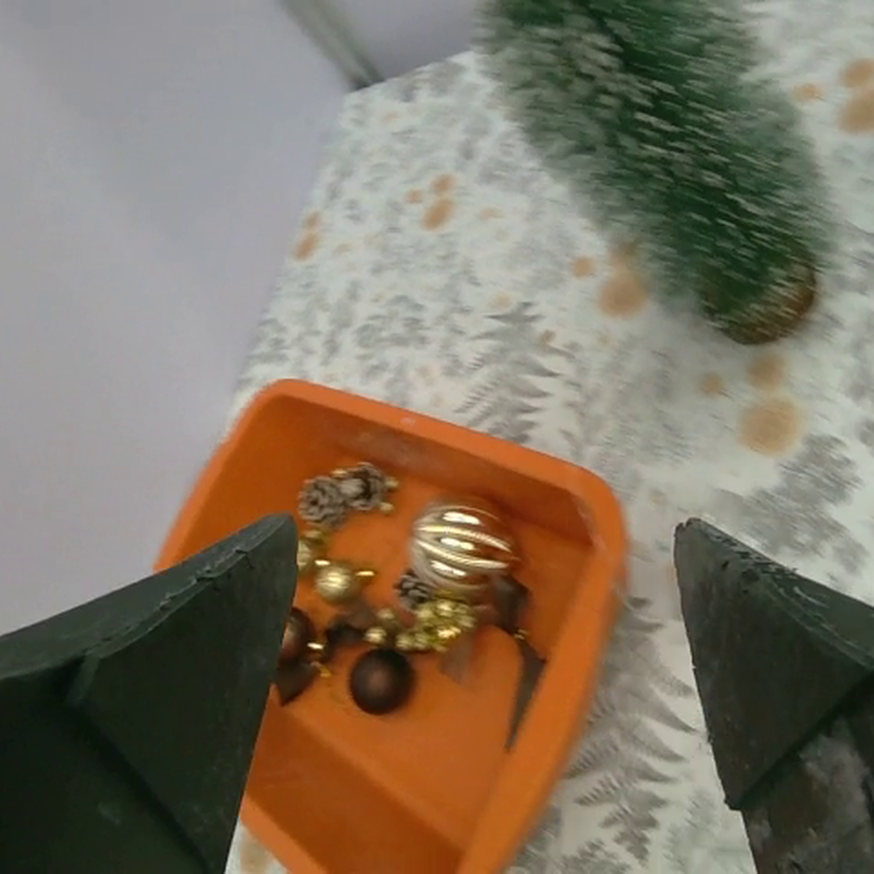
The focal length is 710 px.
Question: Seen from the wrist camera, should the robot steer its gripper left or right to approach the tree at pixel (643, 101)?
Answer: right

Question: If the camera pans left, will the tree drift toward the middle of the frame?
Answer: no

